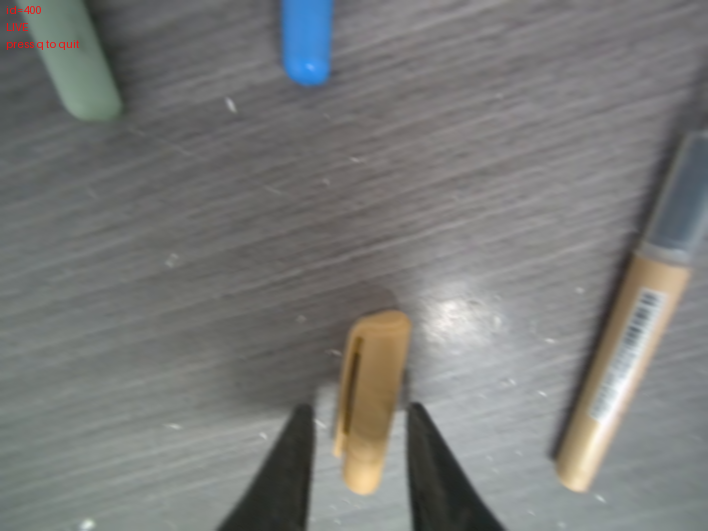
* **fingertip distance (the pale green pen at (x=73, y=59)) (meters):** 0.11
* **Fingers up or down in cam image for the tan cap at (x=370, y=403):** up
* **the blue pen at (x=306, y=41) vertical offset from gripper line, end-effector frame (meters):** up 0.10
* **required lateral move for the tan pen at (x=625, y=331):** right
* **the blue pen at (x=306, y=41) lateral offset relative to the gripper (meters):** left 0.01
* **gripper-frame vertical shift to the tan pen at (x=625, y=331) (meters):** up 0.03
